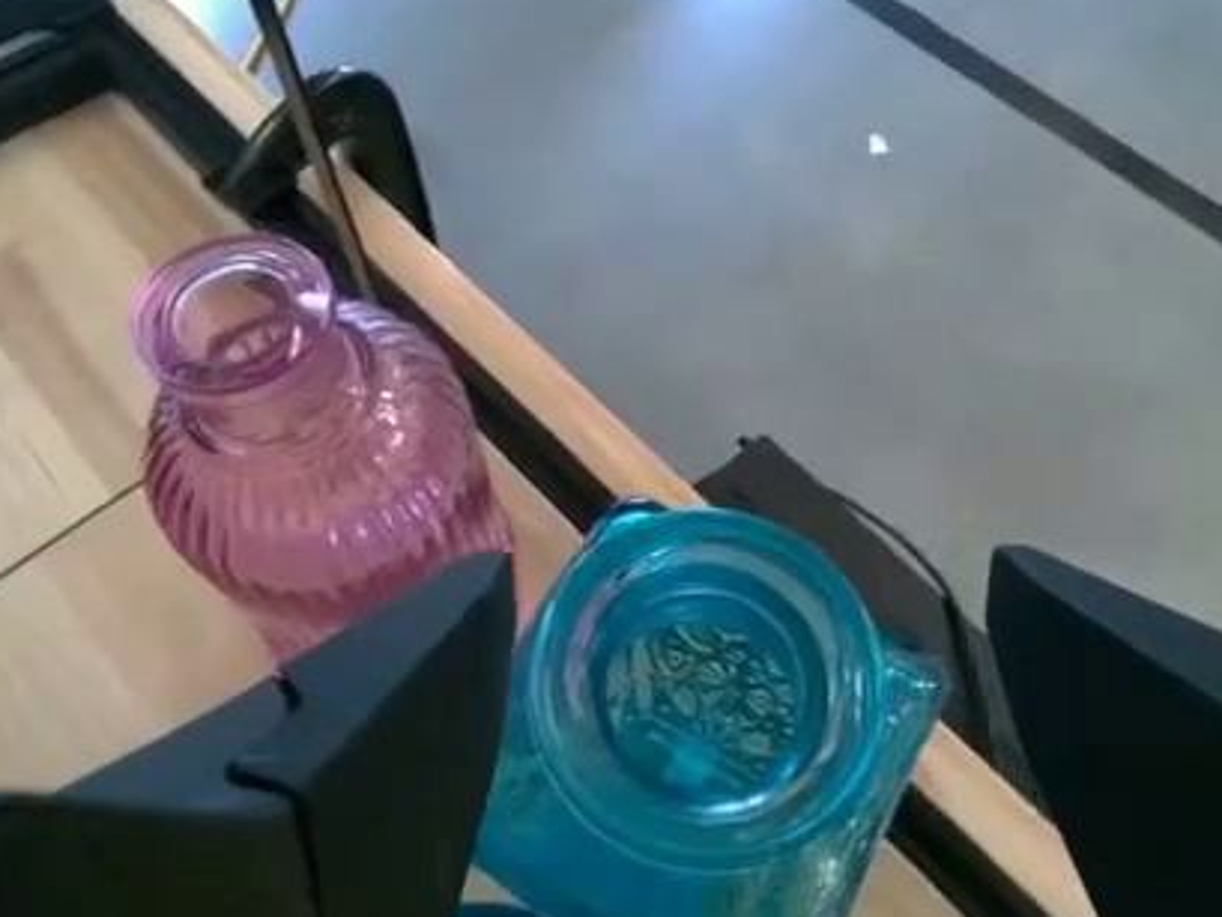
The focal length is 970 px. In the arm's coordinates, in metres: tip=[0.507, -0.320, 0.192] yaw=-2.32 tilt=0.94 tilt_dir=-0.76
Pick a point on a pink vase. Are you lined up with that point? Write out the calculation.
Pink vase: pixel (282, 452)
Spot straight below the gripper: (701, 865)
Gap right in the picture ≈ -0.076 m
Gap up in the picture ≈ 0.040 m
Picture right, in the arm's axes = (cos(yaw), sin(yaw)) = (cos(-2.32), sin(-2.32)) = (-0.681, -0.732)
Picture up, in the arm's axes = (-sin(yaw), cos(yaw)) = (0.732, -0.681)
Move = gap right × picture right + gap up × picture up = -0.076 × (-0.681, -0.732) + 0.040 × (0.732, -0.681) = (0.081, 0.028) m
New position = tip + move = (0.507, -0.320) + (0.081, 0.028) = (0.588, -0.292) m
Length of the move = √(0.081² + 0.028²) = 0.086 m
Lined up (within 0.02 m)? 0.086 ≥ 0.02, so no
